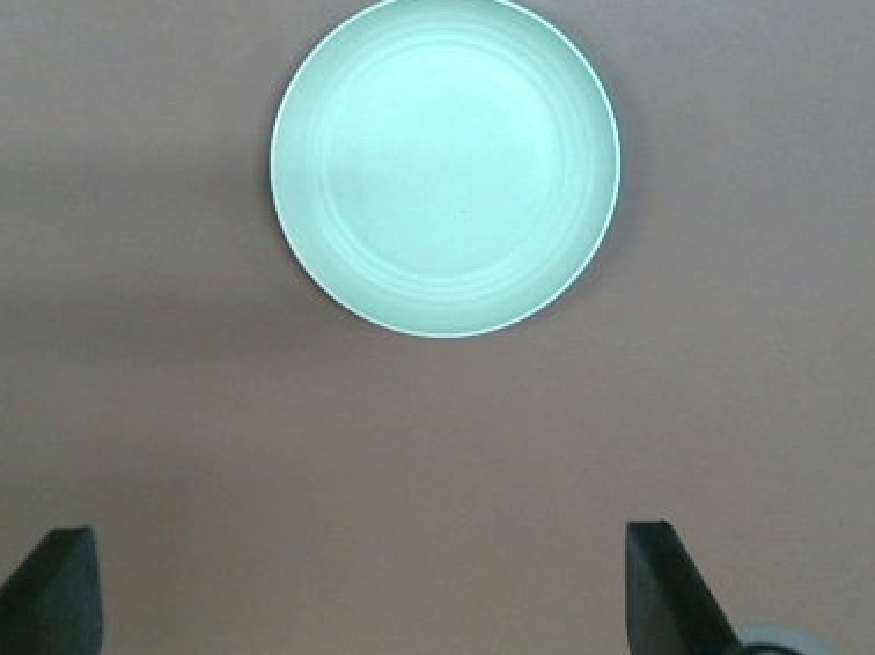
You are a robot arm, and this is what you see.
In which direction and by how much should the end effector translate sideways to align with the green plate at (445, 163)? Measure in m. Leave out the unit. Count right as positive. +0.030
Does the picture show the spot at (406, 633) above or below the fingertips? below
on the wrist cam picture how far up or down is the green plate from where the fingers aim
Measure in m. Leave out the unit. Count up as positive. +0.043
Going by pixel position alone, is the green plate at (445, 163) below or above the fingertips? above
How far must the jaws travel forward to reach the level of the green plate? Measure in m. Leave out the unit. 0.434
